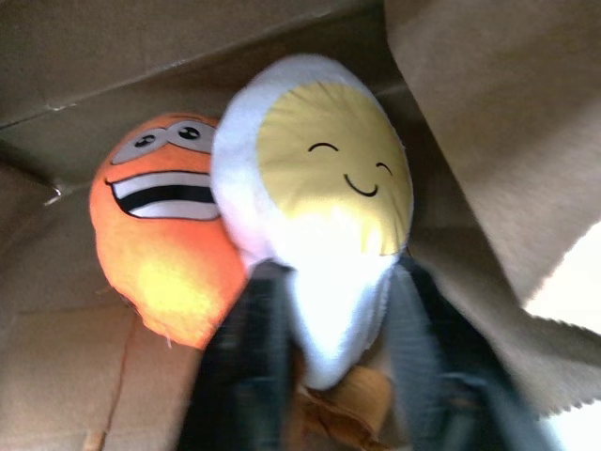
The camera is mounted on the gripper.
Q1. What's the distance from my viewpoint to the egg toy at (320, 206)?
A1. 3.3 inches

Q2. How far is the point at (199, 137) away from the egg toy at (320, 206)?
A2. 2.6 inches

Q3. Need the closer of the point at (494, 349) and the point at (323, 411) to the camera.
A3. The point at (494, 349)

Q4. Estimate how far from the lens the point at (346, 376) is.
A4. 3.9 inches

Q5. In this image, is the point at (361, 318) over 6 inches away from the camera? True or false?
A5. False

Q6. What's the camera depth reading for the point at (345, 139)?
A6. 3.7 inches

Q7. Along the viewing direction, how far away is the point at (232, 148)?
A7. 3.8 inches

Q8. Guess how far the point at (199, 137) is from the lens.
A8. 5.1 inches

